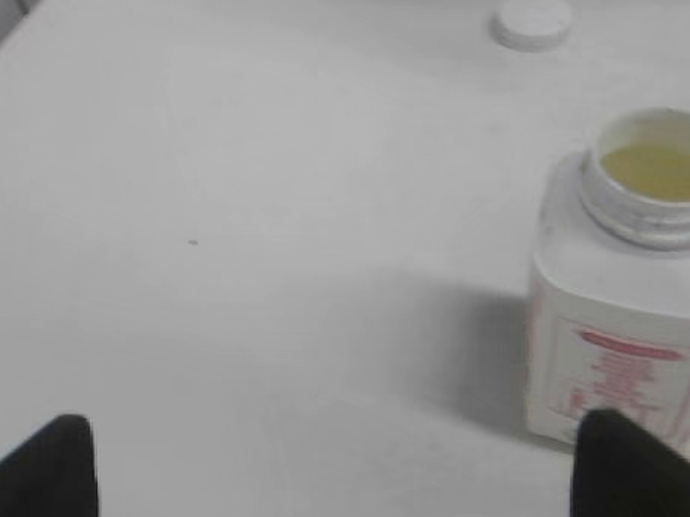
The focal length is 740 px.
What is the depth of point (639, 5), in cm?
42.3
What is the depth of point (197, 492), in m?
0.274
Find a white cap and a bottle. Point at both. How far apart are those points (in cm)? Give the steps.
White cap: at (533, 20), depth ≈ 41.9 cm
Bottle: at (642, 262), depth ≈ 19.5 cm
Offset in the image plane ≈ 13.8 cm
Depth offset = 41.9 − 19.5 = 22.4 cm
Total distance = √(offset in the image plane² + depth offset²) = √(13.8² + 22.4²) = 26.3 cm
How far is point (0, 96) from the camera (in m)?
0.431
